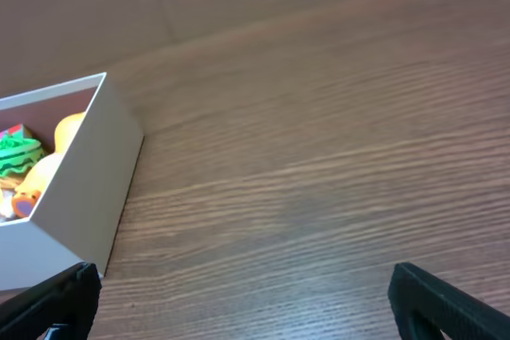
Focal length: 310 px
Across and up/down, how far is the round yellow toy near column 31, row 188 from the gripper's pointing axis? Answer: Left: 18.0 cm, down: 5.3 cm.
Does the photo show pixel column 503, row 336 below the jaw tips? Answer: Yes.
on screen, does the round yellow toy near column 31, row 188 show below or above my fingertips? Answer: Above.
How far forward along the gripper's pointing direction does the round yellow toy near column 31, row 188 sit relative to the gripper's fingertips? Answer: 15.8 cm.
